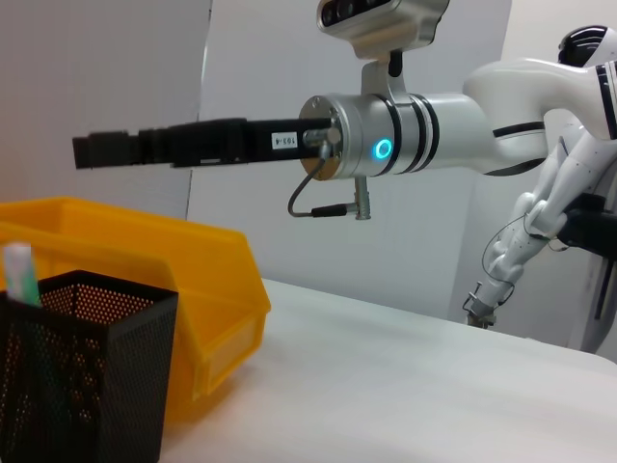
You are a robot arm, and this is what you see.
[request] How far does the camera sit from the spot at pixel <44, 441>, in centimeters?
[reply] The spot at pixel <44, 441> sits about 30.6 centimeters away.
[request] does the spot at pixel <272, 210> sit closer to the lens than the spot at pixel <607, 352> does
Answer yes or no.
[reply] yes
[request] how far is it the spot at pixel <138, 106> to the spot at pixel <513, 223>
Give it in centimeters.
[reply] Close to 155.9 centimeters.
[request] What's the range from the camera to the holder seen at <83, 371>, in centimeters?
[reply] It's roughly 29.4 centimeters from the lens.
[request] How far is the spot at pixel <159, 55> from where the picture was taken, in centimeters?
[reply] About 73.4 centimeters.
